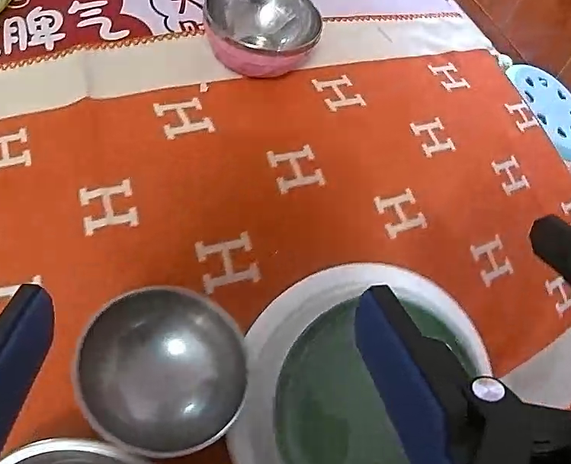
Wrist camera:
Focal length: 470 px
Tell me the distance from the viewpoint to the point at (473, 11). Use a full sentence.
The depth of the point at (473, 11) is 1922 mm.

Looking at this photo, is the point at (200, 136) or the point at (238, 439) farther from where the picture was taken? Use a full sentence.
Of the point at (200, 136) and the point at (238, 439), the one sitting further away is the point at (200, 136).

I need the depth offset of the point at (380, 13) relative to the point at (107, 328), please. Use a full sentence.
The range offset of the point at (380, 13) beyond the point at (107, 328) is 298 mm.

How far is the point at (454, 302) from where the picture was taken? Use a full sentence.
From the viewpoint of this photo, the point at (454, 302) is 388 mm away.

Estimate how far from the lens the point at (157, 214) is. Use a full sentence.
Measured from the camera, the point at (157, 214) is 377 mm away.

